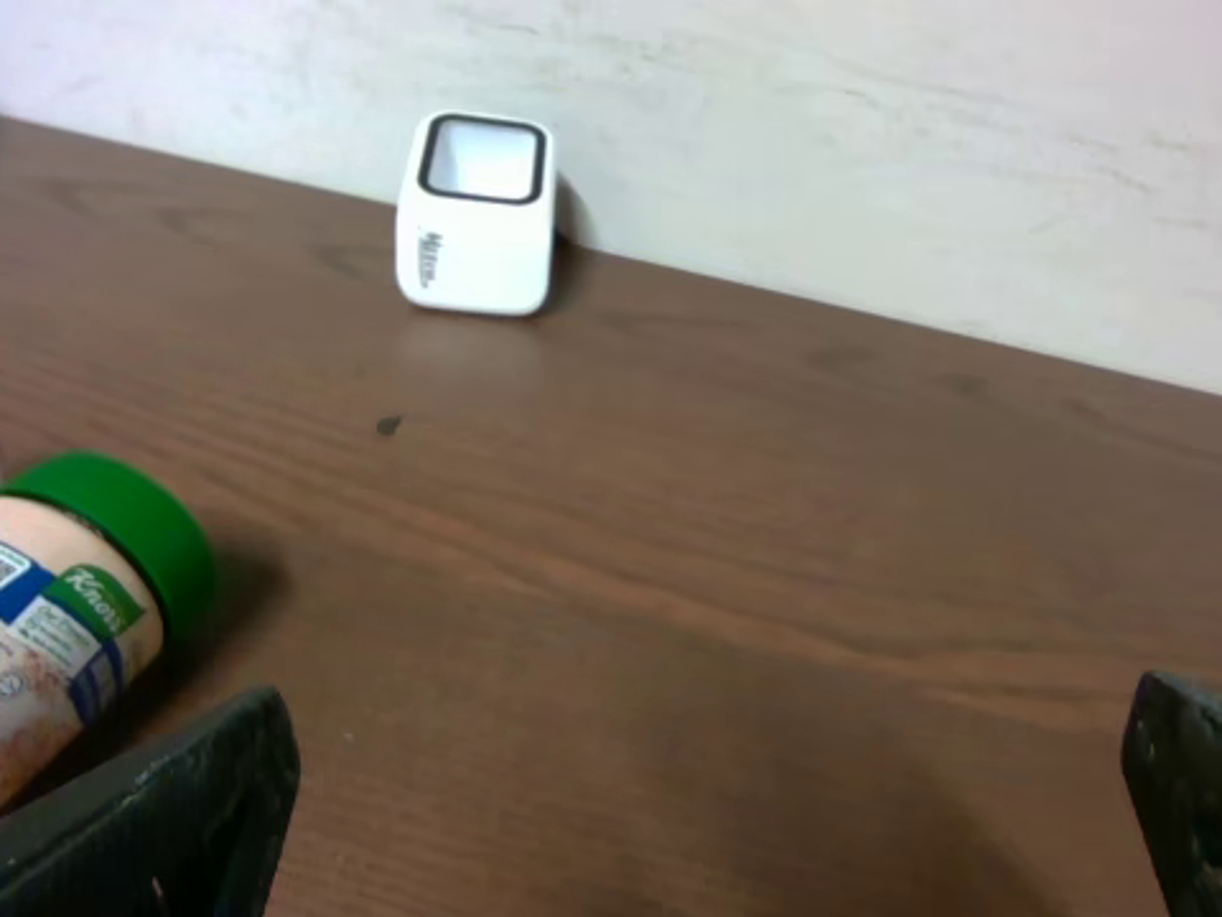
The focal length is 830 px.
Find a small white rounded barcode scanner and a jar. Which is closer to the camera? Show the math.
Small white rounded barcode scanner: pixel (479, 179), depth ≈ 49.2 cm
Jar: pixel (49, 584), depth ≈ 21.0 cm
Compare the depths: 21.0 < 49.2
Answer: jar
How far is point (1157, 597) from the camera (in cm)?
37.3
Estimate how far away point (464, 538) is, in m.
0.335
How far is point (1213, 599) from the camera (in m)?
0.378
